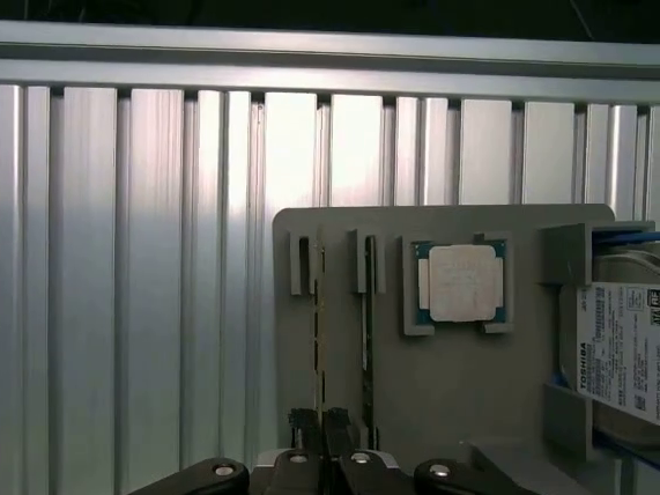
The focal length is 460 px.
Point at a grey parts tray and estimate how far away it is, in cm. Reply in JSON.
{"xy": [451, 394], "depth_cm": 26.9}
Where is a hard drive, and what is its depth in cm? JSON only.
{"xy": [620, 353], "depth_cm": 21.6}
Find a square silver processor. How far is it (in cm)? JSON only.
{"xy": [466, 283], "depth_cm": 25.4}
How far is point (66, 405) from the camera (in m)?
0.269
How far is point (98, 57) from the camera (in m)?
0.266
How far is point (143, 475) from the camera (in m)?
0.271
